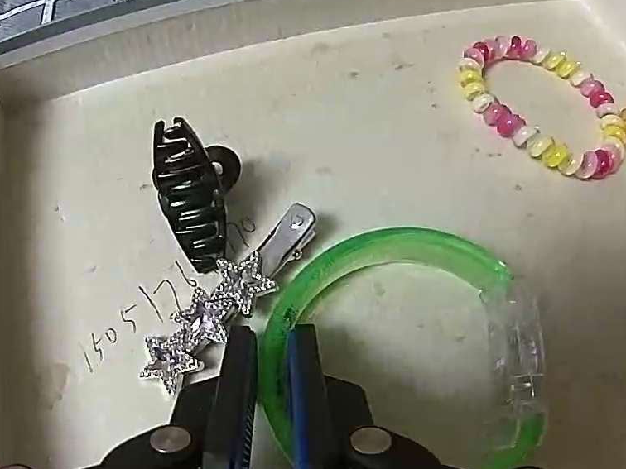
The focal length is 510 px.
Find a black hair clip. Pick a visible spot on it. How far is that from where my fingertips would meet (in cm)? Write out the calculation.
Where the fingertips would meet: pixel (274, 343), depth: about 13.1 cm
Black hair clip: pixel (193, 176), depth: about 13.4 cm
Forward = object depth - fingertip depth = 13.4 - 13.1 = 0.3 cm
Right of the fingertips: about -2.1 cm
Down from the fingertips: about -4.4 cm
Total distance = sqrt(forward^2 + right^2 + down^2) = sqrt(0.3^2 + (-2.1)^2 + (-4.4)^2) = 4.9 cm
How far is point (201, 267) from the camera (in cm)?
14.3
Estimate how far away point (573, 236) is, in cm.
14.6
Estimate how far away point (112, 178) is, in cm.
16.7
